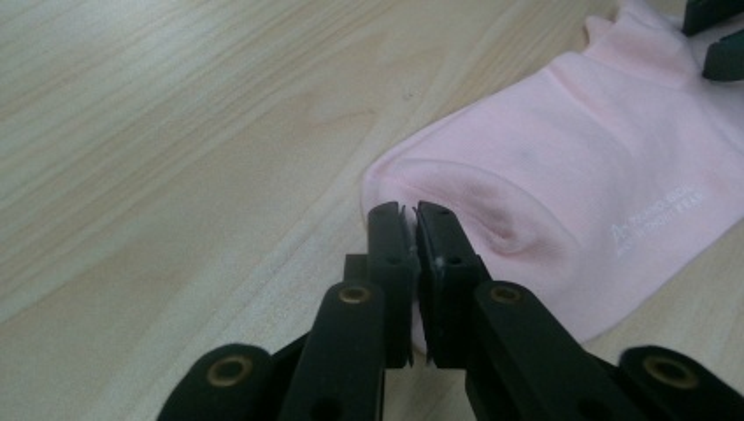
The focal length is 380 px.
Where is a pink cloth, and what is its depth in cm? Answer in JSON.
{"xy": [581, 169], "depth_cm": 11.1}
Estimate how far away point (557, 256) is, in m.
0.097
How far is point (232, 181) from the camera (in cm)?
12.0
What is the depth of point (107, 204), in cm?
11.4
